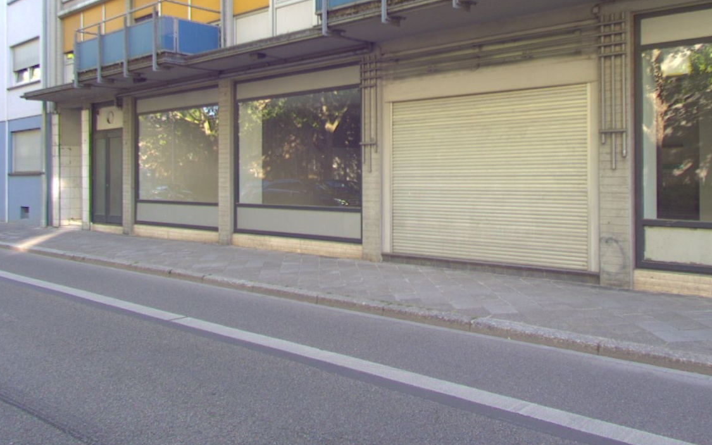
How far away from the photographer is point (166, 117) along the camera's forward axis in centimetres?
1585

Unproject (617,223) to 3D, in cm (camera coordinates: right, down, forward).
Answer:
(327, 1, 795)

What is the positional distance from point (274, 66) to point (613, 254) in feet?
22.7

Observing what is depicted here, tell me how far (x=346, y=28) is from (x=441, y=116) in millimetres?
1944

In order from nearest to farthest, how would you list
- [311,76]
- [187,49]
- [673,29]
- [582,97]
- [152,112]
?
[673,29] < [582,97] < [311,76] < [187,49] < [152,112]

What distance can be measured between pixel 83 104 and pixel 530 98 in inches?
519

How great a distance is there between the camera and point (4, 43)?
68.2 feet

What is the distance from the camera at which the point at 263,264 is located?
10728 mm

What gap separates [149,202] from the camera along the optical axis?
1602 centimetres

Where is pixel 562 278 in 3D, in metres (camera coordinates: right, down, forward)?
(2.75, 0.71, 8.51)

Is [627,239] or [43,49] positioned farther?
[43,49]

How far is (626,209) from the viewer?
785 centimetres

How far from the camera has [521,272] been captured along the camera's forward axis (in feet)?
29.3

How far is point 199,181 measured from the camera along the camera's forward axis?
17154 mm

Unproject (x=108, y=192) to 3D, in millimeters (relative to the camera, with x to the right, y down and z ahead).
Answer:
(-6529, -763, 16609)

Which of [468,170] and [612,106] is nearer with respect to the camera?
[612,106]

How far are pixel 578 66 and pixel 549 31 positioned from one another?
0.60 m

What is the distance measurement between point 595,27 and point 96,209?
13.8 m

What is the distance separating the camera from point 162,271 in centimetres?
1056

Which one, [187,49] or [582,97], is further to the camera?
[187,49]

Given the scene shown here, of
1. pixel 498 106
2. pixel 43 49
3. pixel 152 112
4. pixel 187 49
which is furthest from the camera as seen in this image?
pixel 43 49

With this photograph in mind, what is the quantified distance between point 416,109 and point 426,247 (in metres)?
2.14

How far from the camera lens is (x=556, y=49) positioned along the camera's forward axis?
325 inches
